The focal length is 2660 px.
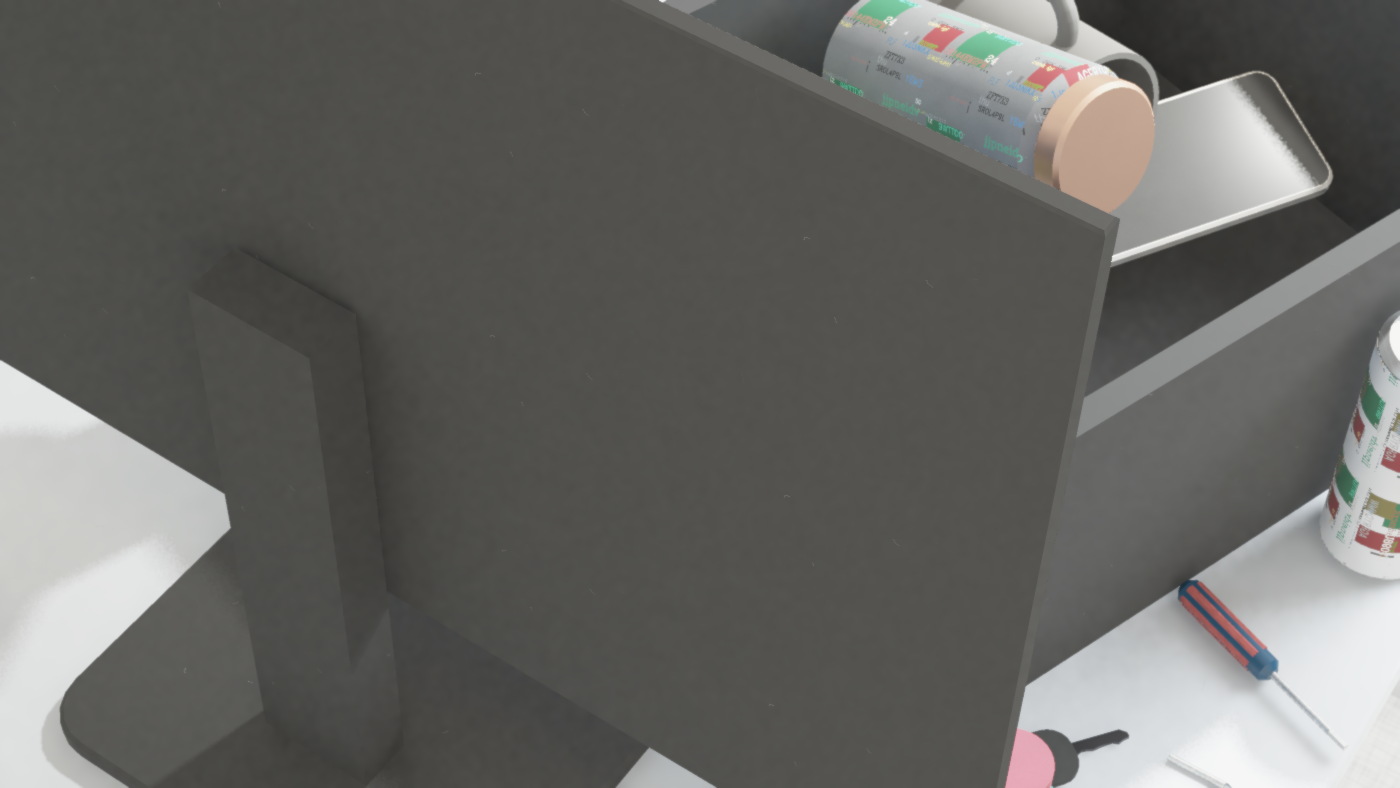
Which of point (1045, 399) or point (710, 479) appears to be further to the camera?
point (710, 479)

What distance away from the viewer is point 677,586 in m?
0.92

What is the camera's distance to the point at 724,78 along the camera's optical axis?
28.68 inches

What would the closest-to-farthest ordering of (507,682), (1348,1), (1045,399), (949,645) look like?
(1045,399), (949,645), (507,682), (1348,1)

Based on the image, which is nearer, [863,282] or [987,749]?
[863,282]

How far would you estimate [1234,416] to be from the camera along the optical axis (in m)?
1.12

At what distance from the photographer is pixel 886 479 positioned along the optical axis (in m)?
0.80

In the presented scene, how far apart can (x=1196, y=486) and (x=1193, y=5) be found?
1.101ft

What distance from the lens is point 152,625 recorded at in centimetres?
116.4

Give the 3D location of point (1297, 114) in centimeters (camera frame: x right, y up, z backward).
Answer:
(30.2, 14.1, -134.4)

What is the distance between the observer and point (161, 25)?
87.9cm

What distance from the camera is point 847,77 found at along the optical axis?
3.950 feet

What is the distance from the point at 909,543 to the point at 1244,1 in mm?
611

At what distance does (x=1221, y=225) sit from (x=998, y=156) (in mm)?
168

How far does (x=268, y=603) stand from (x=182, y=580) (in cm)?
13.9

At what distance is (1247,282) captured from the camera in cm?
132.3

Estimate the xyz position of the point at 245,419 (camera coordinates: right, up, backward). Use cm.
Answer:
(-16.5, -0.9, -96.5)
